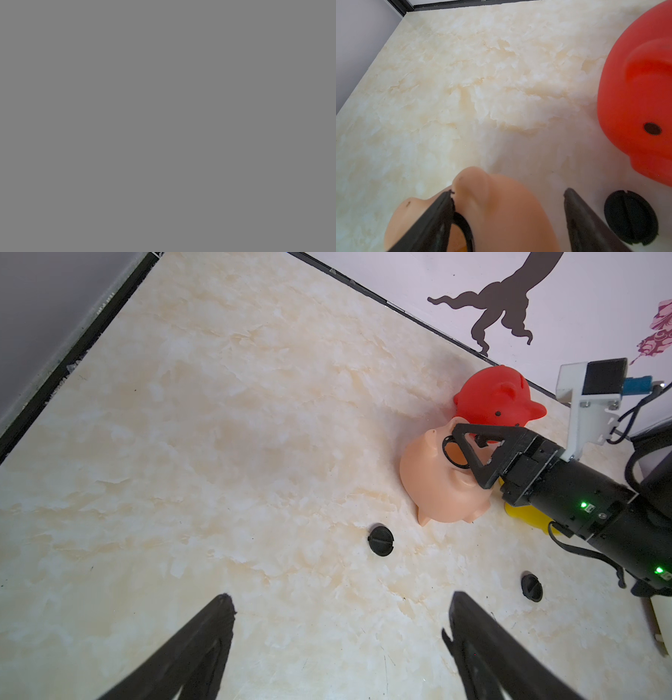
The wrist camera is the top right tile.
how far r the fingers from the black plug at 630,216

Measured from the fingertips, the black plug at 630,216 is 0.112 metres away.

